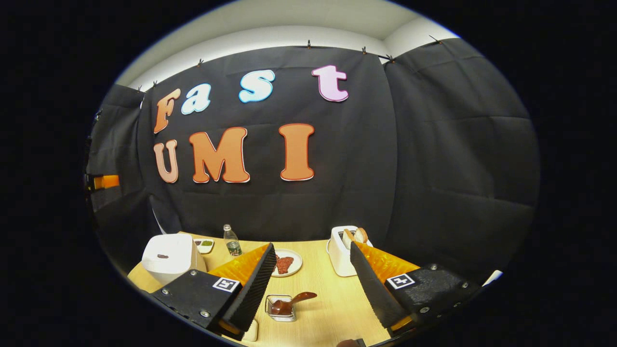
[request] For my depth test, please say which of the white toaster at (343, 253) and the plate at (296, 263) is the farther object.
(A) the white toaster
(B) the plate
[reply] B
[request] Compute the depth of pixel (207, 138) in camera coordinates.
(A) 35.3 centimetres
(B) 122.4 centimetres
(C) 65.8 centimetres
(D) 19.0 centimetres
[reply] C
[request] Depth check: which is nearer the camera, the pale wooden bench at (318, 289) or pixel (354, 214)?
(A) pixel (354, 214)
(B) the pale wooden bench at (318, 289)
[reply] B
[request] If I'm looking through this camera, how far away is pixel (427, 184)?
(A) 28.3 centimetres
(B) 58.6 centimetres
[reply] B
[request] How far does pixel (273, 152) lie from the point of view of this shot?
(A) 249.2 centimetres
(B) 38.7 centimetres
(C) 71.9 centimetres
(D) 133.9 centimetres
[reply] C
